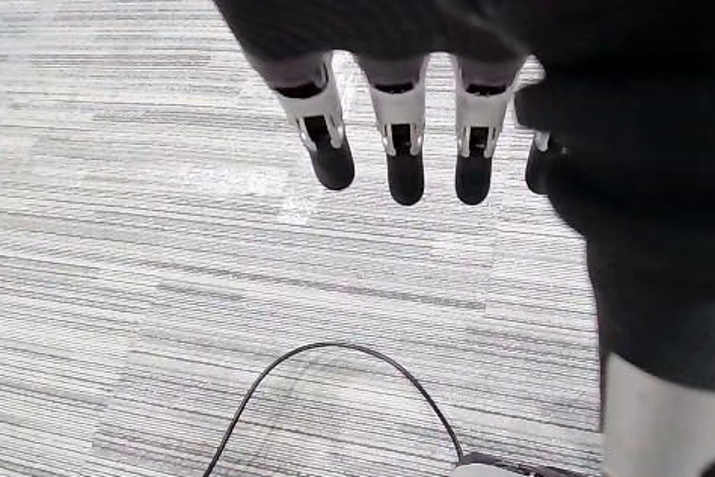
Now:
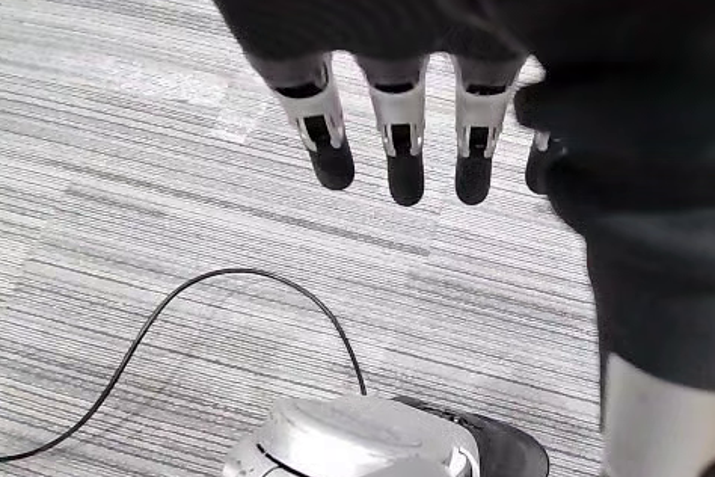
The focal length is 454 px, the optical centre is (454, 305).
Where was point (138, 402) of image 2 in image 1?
[230, 476]
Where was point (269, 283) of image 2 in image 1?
[341, 351]
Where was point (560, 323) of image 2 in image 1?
hidden
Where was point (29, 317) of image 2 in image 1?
[133, 404]
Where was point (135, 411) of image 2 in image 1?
out of view
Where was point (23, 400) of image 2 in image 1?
out of view
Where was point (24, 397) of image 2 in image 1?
out of view
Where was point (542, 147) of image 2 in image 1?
on the gripper
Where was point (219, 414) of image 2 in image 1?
out of view
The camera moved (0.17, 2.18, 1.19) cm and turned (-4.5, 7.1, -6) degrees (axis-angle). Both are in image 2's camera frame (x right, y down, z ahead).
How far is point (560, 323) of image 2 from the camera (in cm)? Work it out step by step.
Same point in image 1: hidden, so can't triangulate
Estimated depth ~ 55.1 cm
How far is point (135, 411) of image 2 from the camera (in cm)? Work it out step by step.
Same point in image 1: out of view, so can't triangulate
Estimated depth ~ 53.0 cm
